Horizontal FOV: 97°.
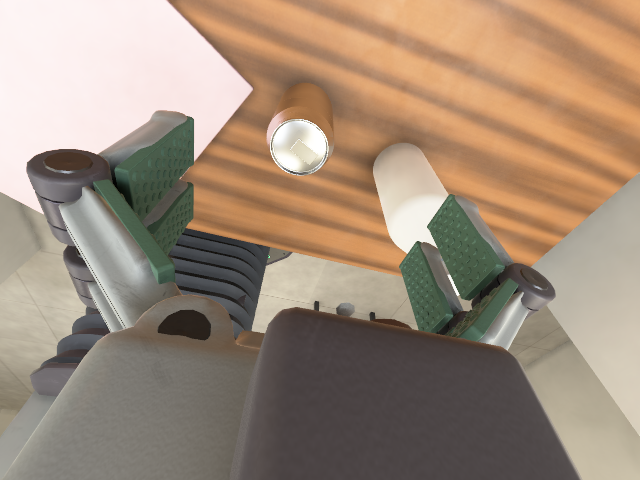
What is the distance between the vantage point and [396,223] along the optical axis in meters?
0.284

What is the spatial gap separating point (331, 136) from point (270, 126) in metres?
0.057

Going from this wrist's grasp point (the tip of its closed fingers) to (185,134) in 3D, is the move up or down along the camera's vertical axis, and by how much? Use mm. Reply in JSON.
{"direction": "up", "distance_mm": 22}

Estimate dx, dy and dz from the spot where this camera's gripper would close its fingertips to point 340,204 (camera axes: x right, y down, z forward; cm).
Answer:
(3.4, -3.9, 30.8)

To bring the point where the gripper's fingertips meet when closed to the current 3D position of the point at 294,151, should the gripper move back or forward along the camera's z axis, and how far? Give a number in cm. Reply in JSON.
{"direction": "forward", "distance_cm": 13.0}

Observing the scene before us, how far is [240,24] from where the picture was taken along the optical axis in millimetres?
298

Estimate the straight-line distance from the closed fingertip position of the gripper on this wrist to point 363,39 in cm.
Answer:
26.7

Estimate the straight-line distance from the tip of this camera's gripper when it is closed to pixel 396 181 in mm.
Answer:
204

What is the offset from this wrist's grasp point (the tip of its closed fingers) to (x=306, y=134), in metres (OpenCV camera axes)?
(-0.010, -0.079, 0.120)

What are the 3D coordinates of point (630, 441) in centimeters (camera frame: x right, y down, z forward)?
(186.0, 120.7, 168.8)

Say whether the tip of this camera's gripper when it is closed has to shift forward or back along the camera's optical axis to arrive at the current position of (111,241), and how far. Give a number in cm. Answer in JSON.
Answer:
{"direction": "back", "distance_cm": 7.4}

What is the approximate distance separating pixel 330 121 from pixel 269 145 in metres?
0.063

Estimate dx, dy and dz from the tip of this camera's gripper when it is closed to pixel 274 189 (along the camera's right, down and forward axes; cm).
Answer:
(-6.7, -6.0, 29.3)

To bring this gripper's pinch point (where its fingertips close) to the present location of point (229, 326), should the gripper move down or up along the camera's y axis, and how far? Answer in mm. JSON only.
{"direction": "down", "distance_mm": 32}

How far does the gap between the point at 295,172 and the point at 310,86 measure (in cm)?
10.8

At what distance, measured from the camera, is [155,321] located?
0.155 feet

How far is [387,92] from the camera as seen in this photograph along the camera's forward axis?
33.8 cm

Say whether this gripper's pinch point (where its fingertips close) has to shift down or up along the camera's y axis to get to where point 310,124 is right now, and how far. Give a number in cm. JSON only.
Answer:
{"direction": "up", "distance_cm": 8.6}

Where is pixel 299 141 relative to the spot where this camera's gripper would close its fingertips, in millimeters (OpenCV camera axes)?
(-17, -74, 124)

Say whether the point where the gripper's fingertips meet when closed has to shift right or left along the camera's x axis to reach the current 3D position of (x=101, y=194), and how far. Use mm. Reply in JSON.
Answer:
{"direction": "left", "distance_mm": 50}
